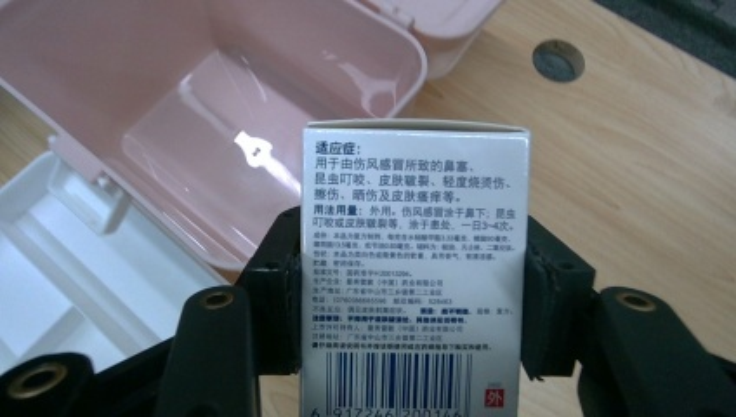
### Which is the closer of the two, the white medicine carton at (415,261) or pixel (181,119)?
Closer: the white medicine carton at (415,261)

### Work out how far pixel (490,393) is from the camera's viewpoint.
7.9 cm from the camera.

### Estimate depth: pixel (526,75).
Around 34.9 cm.

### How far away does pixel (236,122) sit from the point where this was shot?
Pixel (236,122) sits about 32.4 cm away.

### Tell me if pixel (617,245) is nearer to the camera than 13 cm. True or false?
False.

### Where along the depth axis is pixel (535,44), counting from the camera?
Estimated at 36.0 cm.

